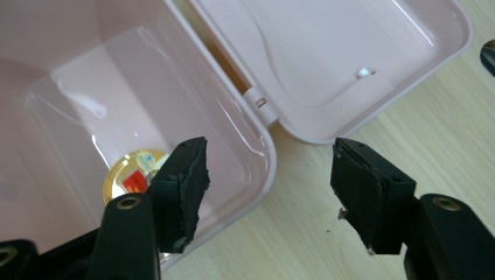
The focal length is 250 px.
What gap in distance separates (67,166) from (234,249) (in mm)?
174

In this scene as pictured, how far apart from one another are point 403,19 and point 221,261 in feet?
0.81

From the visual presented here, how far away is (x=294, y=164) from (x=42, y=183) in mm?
232

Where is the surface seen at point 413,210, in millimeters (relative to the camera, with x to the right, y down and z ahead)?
(45, 19, 68)

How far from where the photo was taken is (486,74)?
276mm

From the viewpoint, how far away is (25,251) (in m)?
0.05

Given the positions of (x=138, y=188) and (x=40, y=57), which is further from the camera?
(x=40, y=57)

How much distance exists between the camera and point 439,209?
62 mm

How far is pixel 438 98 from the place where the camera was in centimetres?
26.7

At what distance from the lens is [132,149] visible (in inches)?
9.49

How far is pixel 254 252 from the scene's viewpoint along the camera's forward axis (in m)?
0.23

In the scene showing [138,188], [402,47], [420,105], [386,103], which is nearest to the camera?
[386,103]

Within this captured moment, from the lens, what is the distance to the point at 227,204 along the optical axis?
234 millimetres

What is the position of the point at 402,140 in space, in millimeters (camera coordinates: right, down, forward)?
(157, 1, 256)

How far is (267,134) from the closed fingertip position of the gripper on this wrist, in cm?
1.1

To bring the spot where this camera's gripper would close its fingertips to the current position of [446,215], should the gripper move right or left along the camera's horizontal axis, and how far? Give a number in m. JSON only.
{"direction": "right", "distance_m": 0.039}

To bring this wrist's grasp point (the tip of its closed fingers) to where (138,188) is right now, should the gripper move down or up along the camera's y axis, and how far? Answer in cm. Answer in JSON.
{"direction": "down", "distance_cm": 3.4}

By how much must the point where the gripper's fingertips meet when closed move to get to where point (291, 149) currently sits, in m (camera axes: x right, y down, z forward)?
(0.035, 0.004, 0.137)

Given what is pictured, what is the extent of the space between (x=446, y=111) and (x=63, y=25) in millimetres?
379

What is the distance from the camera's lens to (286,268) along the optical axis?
0.744ft

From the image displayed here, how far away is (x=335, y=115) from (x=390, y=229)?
95 mm

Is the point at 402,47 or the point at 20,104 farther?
the point at 20,104

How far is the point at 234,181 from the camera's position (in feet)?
0.78

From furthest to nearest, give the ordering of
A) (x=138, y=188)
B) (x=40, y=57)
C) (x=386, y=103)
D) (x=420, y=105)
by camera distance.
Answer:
(x=420, y=105) > (x=40, y=57) > (x=138, y=188) > (x=386, y=103)

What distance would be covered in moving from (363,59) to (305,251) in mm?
170

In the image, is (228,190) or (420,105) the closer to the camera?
(228,190)

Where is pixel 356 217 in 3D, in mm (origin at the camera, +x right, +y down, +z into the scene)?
(36, 26, 83)
